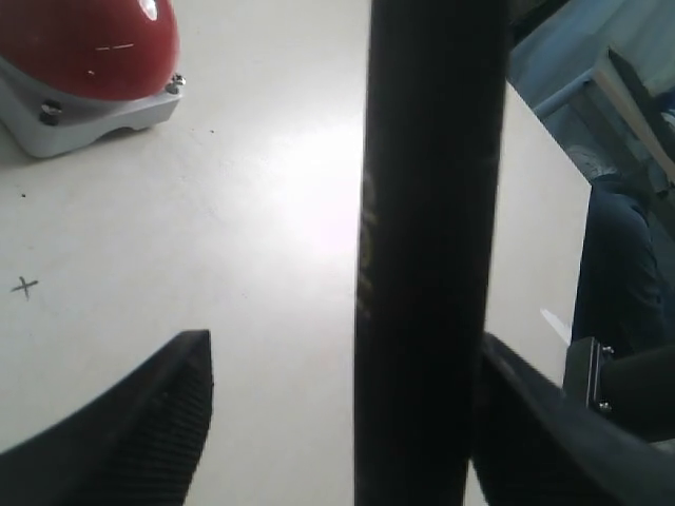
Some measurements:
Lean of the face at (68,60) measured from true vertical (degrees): 40 deg
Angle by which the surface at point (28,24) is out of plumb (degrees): 40 deg
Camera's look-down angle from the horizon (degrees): 40 deg
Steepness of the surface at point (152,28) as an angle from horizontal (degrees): 39 deg
